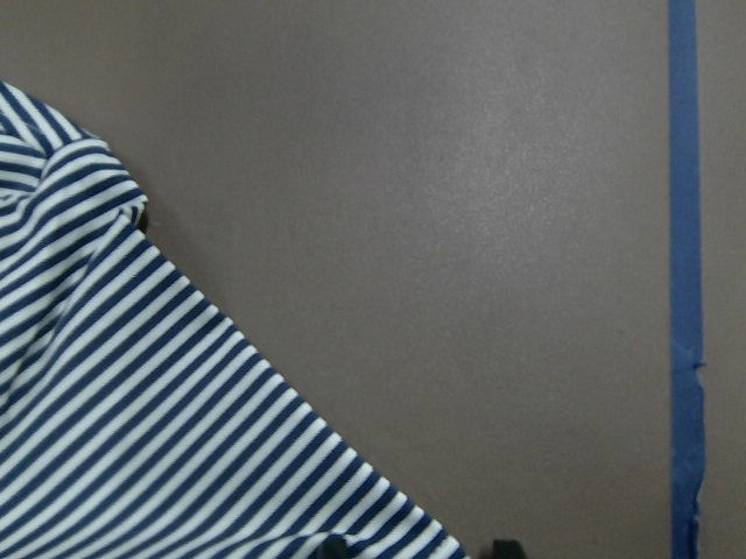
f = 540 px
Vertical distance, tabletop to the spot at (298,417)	0.0 cm.
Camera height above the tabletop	16.8 cm.
